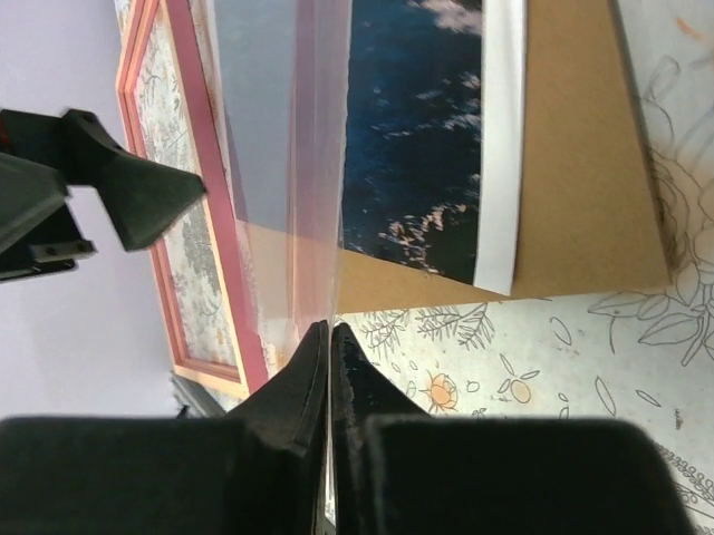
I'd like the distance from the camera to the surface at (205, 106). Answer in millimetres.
421 millimetres.

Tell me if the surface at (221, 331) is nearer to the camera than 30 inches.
Yes.

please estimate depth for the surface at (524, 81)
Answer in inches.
6.3 inches.

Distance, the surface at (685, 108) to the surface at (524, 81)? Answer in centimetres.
4.8 centimetres.

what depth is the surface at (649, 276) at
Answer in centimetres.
13.8 centimetres.

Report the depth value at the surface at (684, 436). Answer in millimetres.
142 millimetres.

